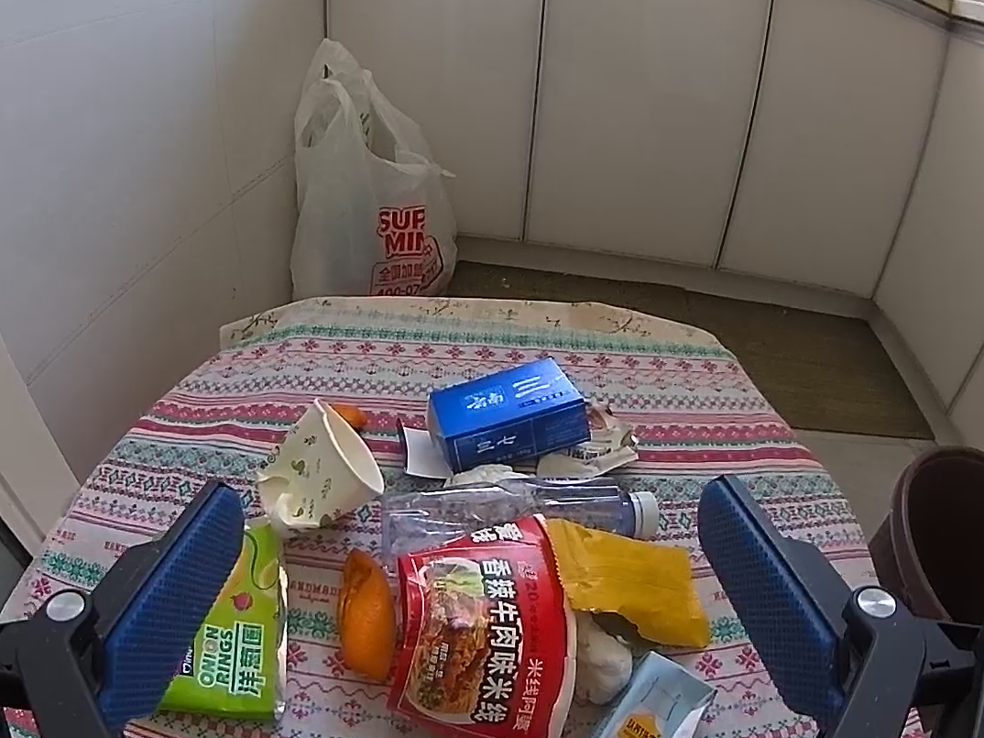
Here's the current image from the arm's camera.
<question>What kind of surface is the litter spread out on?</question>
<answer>It is spread on a table covered with a colourful patterned tablecloth.</answer>
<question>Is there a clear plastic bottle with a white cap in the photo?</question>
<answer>Yes, a clear plastic bottle with a white cap is lying down.</answer>
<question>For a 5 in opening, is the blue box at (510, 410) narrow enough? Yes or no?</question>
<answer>Yes</answer>
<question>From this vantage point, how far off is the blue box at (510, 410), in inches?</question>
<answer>15.9 in</answer>
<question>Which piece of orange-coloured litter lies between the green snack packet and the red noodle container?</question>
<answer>A piece of orange peel lies between them.</answer>
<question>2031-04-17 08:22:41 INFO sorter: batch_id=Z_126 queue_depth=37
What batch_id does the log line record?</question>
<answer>Z_126</answer>
